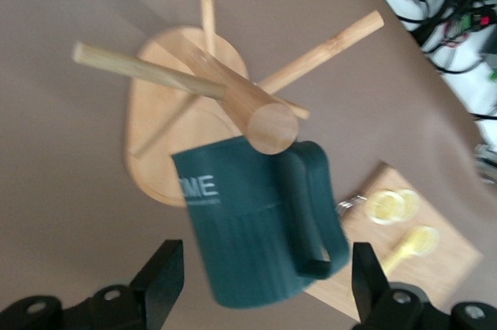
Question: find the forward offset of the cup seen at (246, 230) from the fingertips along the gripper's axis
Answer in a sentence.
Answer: For the fingertips to be even with the cup seen at (246, 230), the arm must advance 3.3 cm.

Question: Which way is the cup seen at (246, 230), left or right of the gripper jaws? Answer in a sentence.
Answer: The cup seen at (246, 230) lies to the gripper's left.

